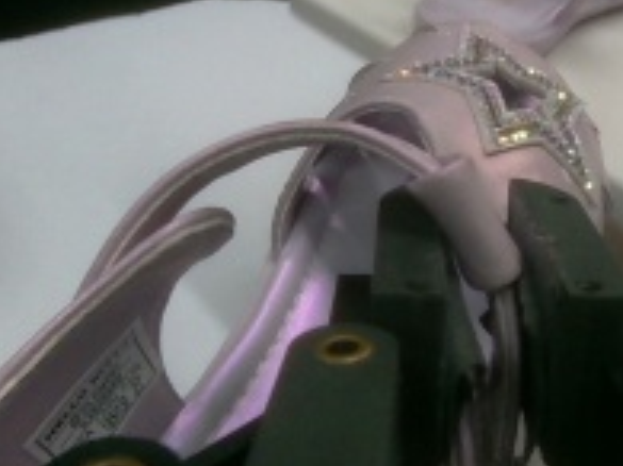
If you stretched a string from the point at 487,438 straight to the point at 327,371, how long would it be? (Unit: centimetres)

2.8

How far is the point at 305,378 to the point at 59,55? (Unit: centimetres)

56.3

Determine whether the point at 487,438 is positioned at a distance of less than 4.1 cm from the camera. Write 1 for yes and 0 for no.

0

How much distance lies between the point at 333,81 and the point at 116,33, point to point? (Unit: centimetres)

18.9

